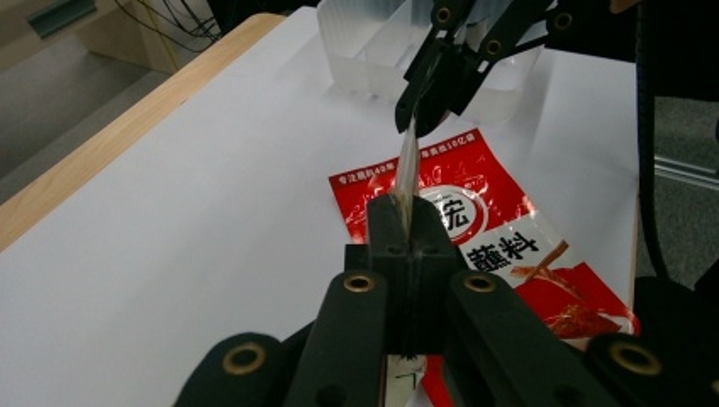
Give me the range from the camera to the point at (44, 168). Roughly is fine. Approximately 129 cm.
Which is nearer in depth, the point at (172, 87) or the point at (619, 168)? The point at (619, 168).
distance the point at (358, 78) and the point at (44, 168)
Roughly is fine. Approximately 140 cm.
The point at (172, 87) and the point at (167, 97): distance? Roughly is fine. Approximately 2 cm.
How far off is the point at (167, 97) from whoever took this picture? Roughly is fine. Approximately 50 cm.
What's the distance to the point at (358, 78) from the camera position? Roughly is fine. Approximately 43 cm.
